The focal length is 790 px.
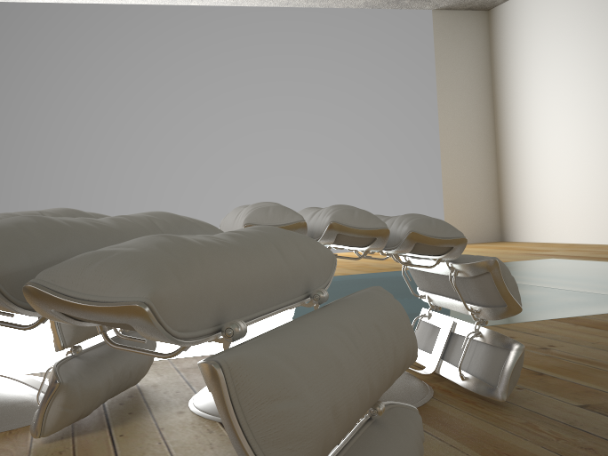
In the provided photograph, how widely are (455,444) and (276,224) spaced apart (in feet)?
1.66

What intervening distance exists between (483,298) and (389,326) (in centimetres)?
74

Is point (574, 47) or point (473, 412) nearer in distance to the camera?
point (473, 412)

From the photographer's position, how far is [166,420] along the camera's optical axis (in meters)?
1.63

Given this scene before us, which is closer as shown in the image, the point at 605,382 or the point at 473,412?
the point at 473,412

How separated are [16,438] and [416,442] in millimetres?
887

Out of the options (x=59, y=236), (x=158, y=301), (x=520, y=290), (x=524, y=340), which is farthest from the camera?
(x=520, y=290)

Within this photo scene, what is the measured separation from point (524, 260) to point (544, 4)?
3057 millimetres

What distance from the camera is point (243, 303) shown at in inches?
32.4

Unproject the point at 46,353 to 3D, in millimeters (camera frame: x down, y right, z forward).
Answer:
(411, -844, 2576)

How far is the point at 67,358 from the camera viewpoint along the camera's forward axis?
1.59m

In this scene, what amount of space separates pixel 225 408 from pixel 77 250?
0.97ft

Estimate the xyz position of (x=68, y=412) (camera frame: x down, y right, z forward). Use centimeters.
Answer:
(35, -45, 151)

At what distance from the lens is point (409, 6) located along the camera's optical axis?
7.97 metres

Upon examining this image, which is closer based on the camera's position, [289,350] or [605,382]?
[289,350]

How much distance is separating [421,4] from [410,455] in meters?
7.43

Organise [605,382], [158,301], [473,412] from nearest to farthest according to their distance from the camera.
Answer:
[158,301], [473,412], [605,382]

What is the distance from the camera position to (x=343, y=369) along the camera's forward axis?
0.73 metres

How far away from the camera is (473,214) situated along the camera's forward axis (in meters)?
8.29

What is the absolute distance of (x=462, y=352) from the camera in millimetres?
1750

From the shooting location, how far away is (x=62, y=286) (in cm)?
66

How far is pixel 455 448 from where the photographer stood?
1.35 m

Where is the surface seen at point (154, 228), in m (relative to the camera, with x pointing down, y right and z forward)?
(0.00, -0.19, 1.00)
